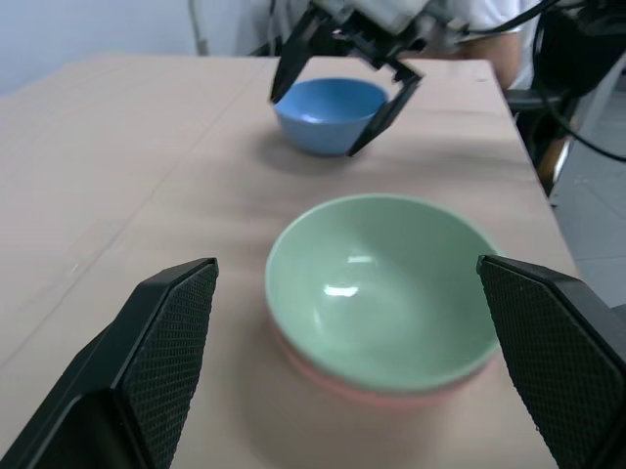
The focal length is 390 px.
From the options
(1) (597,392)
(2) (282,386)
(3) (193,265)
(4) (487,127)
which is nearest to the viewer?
(1) (597,392)

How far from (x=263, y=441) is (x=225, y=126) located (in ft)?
1.34

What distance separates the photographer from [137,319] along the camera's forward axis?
6.6 cm

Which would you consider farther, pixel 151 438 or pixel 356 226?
pixel 356 226

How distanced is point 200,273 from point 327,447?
0.16m

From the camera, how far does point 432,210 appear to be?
0.26 m

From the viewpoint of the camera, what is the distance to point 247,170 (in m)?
0.42

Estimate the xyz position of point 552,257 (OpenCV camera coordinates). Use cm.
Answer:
(18.8, 1.7, 30.0)

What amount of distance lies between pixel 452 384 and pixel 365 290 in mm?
94

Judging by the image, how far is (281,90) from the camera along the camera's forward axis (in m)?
0.32

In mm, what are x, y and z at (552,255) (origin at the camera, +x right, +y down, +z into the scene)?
(189, 15, 302)

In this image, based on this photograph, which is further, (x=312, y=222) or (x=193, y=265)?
(x=312, y=222)

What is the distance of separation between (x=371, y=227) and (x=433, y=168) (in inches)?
6.63

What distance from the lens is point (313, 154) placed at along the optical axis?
0.44m

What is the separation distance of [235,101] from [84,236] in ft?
1.03

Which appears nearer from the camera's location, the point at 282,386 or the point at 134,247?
the point at 282,386

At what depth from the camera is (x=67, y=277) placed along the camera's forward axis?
12.38 inches

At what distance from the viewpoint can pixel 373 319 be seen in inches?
10.04

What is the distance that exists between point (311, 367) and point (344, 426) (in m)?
0.04

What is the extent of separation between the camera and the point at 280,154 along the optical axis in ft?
1.46

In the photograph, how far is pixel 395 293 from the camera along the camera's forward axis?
26.6 centimetres

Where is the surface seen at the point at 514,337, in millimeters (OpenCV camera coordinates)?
(45, 23, 85)

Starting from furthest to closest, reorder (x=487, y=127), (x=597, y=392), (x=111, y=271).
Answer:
(x=487, y=127) > (x=111, y=271) > (x=597, y=392)
